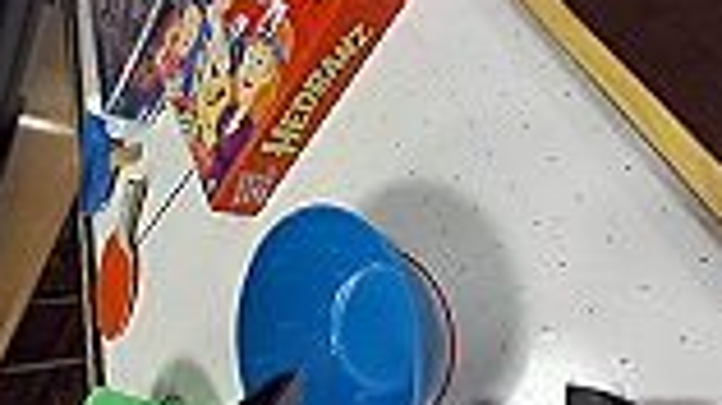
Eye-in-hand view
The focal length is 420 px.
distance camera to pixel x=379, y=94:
30.9 cm
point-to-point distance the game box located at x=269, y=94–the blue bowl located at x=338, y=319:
18.2 cm
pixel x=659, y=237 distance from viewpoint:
18.2 cm
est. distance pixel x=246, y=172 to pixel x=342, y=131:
9.2 cm
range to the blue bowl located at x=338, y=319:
30.6 cm
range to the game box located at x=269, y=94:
32.8 cm
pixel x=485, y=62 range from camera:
25.2 cm
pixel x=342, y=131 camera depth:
33.2 cm
